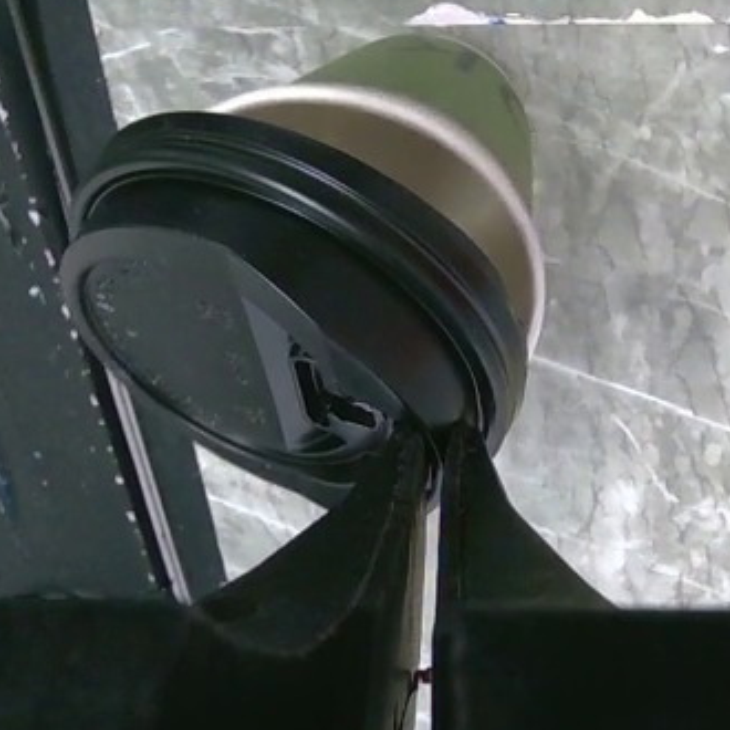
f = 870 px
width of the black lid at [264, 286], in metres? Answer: Just about 0.083 m.
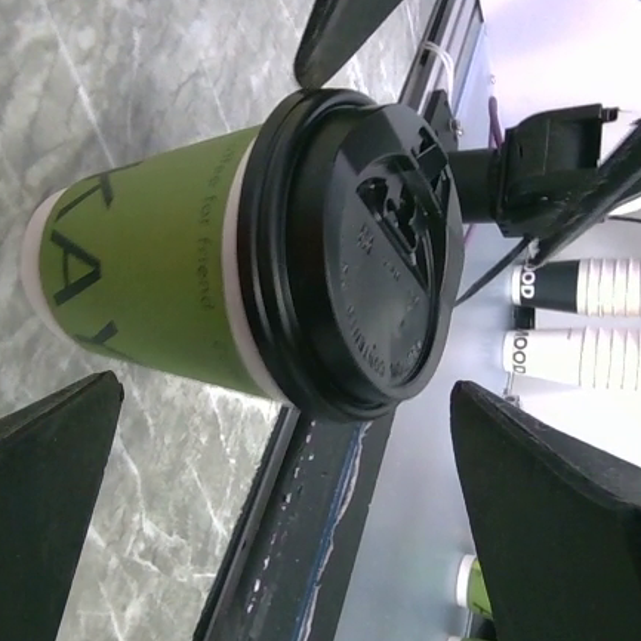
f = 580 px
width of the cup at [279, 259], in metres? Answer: Just about 0.076 m.
